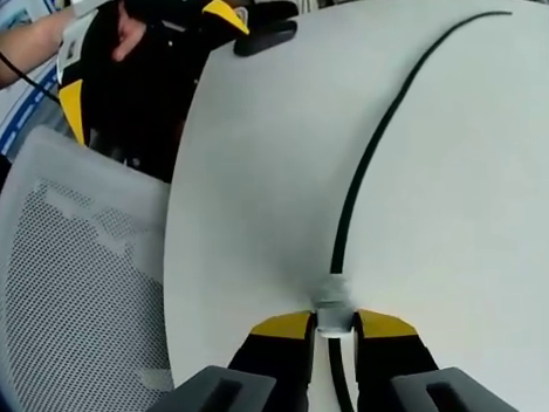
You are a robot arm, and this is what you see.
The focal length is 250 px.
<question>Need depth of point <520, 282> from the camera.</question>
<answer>The camera is 3.2 inches from point <520, 282>.</answer>
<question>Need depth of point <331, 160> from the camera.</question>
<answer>The camera is 6.7 inches from point <331, 160>.</answer>
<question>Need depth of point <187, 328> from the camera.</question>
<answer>The camera is 6.1 inches from point <187, 328>.</answer>
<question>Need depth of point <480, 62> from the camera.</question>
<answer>The camera is 6.2 inches from point <480, 62>.</answer>
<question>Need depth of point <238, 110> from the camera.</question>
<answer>The camera is 9.8 inches from point <238, 110>.</answer>
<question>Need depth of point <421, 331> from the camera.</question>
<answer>The camera is 3.9 inches from point <421, 331>.</answer>
